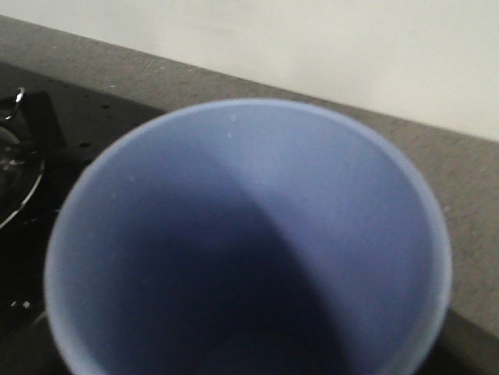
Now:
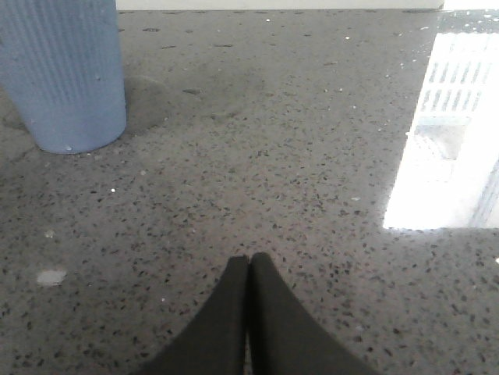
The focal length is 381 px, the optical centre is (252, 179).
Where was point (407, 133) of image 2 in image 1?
out of view
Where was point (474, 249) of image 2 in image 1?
out of view
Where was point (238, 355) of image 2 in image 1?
on the gripper
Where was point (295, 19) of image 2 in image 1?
out of view
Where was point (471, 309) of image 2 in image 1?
out of view
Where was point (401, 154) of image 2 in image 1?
out of view
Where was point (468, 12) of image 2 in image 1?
out of view
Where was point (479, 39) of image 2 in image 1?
out of view
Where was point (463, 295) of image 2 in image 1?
out of view
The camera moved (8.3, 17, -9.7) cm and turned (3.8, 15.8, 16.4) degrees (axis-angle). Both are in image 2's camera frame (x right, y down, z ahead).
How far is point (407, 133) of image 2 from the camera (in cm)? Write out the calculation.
In image 1: out of view, so can't triangulate
Depth: about 26.1 cm
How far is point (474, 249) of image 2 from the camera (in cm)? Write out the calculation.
In image 1: out of view, so can't triangulate
Depth: about 17.8 cm
